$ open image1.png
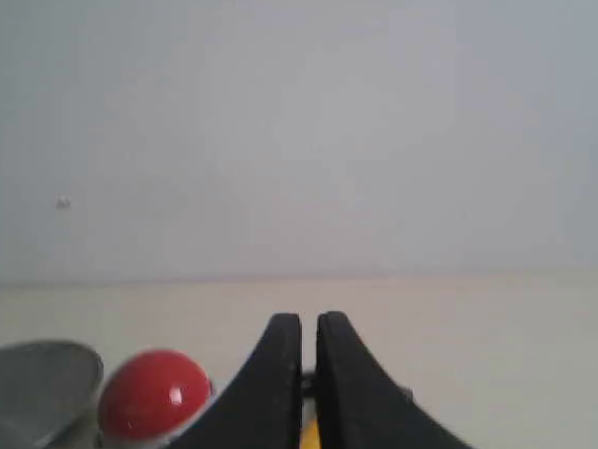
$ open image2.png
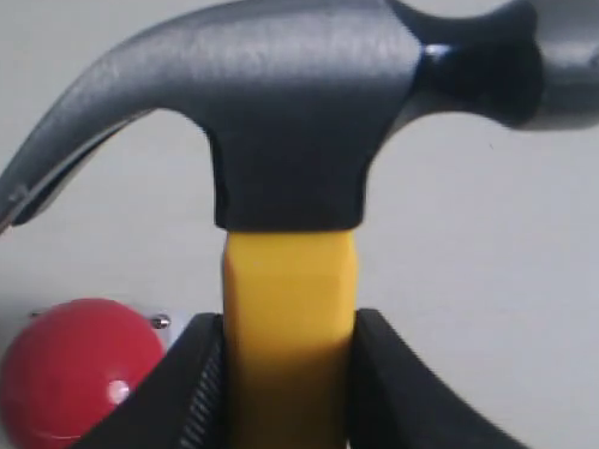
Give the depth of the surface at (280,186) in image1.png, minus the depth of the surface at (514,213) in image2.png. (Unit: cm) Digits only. 33.9
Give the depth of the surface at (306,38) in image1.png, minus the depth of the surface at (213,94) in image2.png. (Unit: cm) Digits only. 53.2
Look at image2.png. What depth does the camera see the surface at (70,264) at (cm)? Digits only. 36.4
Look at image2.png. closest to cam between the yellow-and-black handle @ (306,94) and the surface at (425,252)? yellow-and-black handle @ (306,94)
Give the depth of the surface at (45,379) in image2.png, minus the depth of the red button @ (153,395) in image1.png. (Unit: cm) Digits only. -13.2
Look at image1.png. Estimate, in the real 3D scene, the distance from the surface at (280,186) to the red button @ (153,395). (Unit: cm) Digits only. 34.7
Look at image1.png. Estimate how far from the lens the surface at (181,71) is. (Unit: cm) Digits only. 65.0
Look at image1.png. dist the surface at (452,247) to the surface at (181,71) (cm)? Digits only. 42.3
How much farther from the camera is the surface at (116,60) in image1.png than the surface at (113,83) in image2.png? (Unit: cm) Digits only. 56.9
